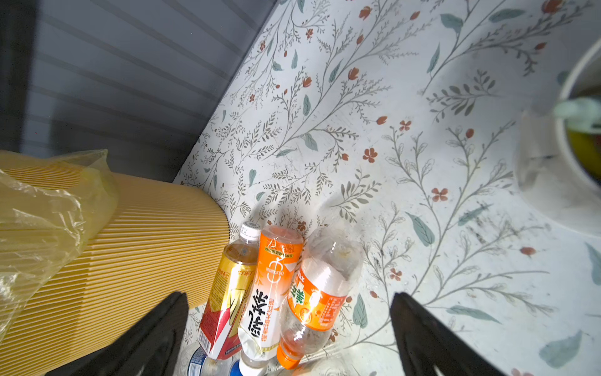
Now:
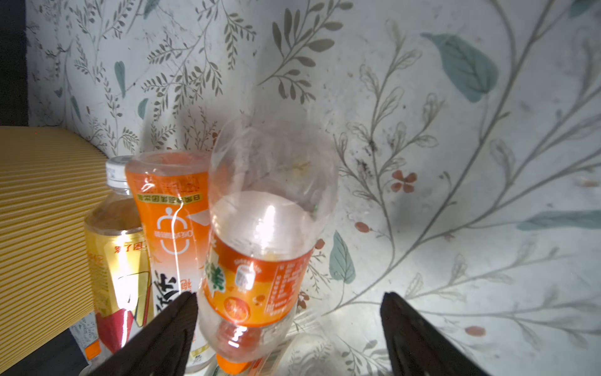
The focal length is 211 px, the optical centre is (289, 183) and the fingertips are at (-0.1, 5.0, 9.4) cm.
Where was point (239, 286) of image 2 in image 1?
[310, 302]
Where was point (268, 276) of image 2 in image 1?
[324, 301]
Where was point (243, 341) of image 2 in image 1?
[305, 335]
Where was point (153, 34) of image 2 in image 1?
[278, 165]
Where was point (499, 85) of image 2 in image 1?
[435, 242]
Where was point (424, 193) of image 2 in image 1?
[405, 283]
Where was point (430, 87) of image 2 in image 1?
[408, 234]
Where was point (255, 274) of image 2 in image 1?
[319, 298]
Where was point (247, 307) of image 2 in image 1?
[311, 315]
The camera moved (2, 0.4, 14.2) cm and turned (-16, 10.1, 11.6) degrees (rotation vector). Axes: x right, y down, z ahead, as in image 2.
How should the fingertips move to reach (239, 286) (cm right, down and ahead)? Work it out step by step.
Same point in image 1: (310, 302)
Lens distortion: small, but non-square pixels can throw off triangulation
Depth ~ 9.6 cm
Right of the camera ~ -2.3 cm
Down from the camera ~ 4.4 cm
Offset = (right, down, depth) - fingertips = (-2.3, 4.4, 9.6) - (-0.1, 5.0, 9.4) = (-2.2, -0.6, 0.2) cm
Would closing now pinch that exact spot? maybe
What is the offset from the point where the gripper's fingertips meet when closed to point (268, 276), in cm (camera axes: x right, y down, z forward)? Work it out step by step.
Same point in image 1: (324, 301)
Lens distortion: small, but non-square pixels can throw off triangulation
Depth ~ 9.4 cm
Right of the camera ~ -0.9 cm
Down from the camera ~ 3.9 cm
Offset = (right, down, depth) - fingertips = (-0.9, 3.9, 9.4) - (-0.1, 5.0, 9.4) = (-0.8, -1.1, 0.0) cm
Would closing now pinch that exact spot? maybe
